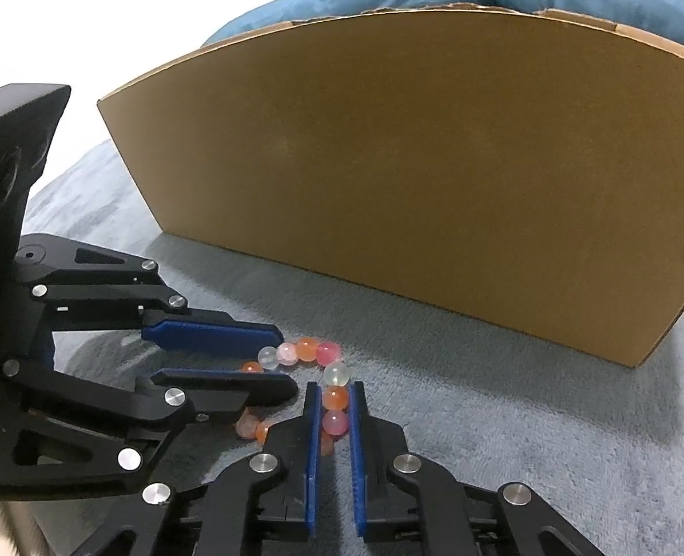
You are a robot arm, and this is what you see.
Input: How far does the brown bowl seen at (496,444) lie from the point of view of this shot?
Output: brown bowl not visible
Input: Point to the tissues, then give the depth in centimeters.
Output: tissues not found
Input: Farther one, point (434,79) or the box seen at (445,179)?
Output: the box seen at (445,179)
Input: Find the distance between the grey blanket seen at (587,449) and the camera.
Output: 8.6 cm
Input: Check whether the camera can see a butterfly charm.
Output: no
